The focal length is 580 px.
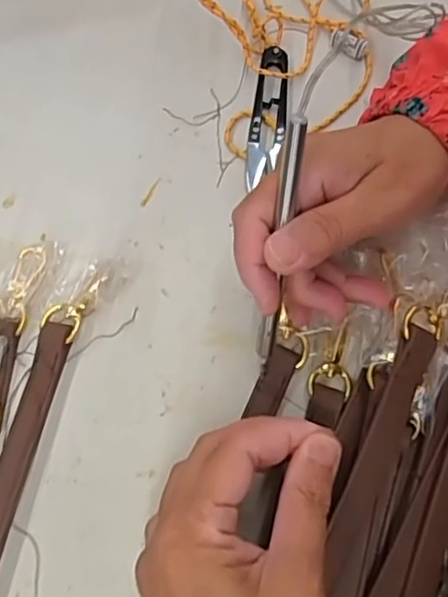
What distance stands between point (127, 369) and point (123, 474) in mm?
49

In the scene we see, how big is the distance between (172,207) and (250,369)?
0.339 feet

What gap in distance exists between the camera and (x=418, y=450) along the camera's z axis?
294mm

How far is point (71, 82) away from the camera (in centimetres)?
36.5

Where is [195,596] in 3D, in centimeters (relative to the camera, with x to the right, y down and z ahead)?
(-0.9, 9.8, 23.4)

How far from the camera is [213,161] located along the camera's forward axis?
0.349 metres

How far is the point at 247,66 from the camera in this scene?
1.154 ft

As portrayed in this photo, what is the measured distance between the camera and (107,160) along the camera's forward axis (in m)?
0.355

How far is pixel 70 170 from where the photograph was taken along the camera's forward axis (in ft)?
1.170

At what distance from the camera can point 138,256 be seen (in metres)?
0.342

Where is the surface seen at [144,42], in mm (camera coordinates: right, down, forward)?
(-55, -175, 369)

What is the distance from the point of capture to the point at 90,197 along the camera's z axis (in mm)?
352

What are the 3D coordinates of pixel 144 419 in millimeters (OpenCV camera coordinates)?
(-39, 56, 325)

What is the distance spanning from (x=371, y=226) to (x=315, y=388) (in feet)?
0.316

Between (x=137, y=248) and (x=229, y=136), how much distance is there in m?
0.088

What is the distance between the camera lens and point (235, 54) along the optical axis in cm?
35.4
